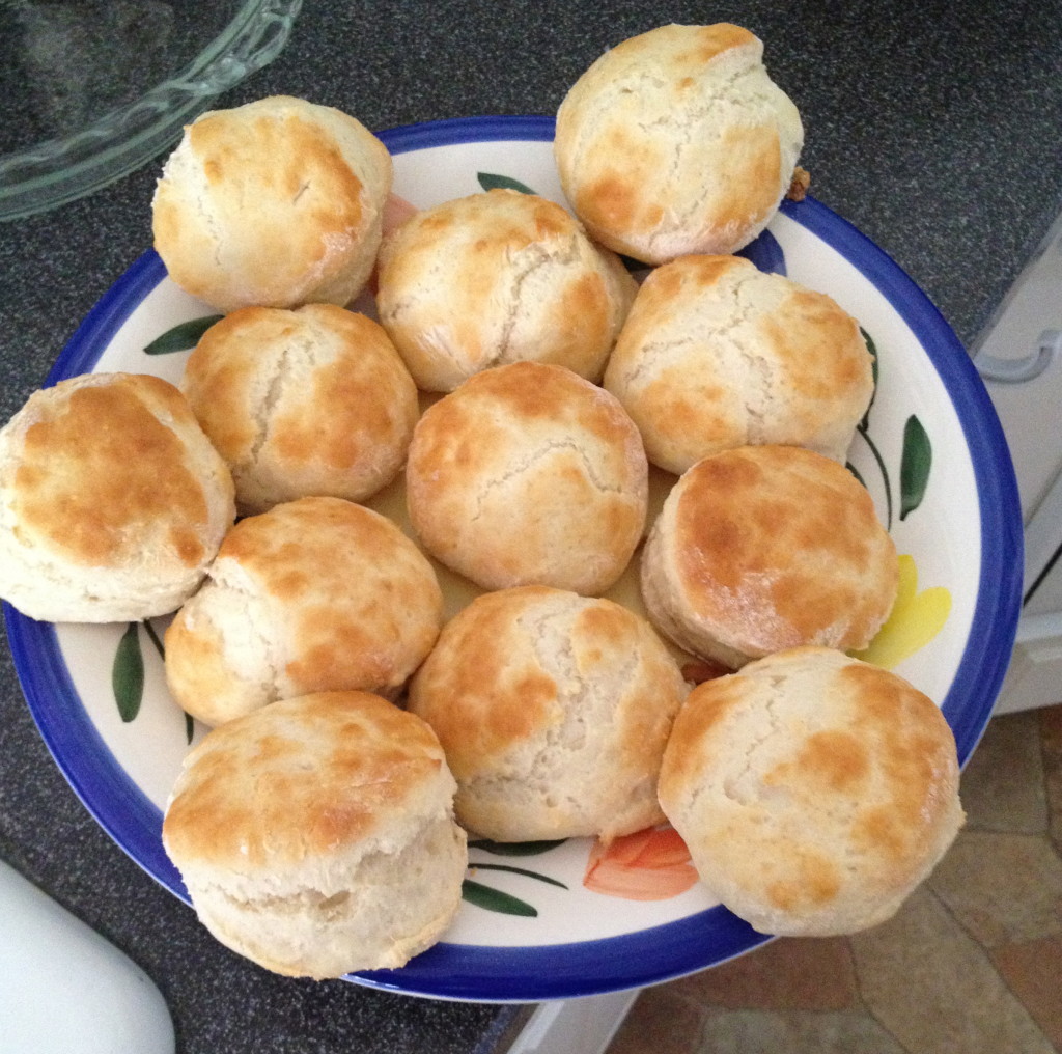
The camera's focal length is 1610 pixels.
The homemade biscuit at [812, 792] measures 73 mm across.
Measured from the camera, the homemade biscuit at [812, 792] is 388 mm away.
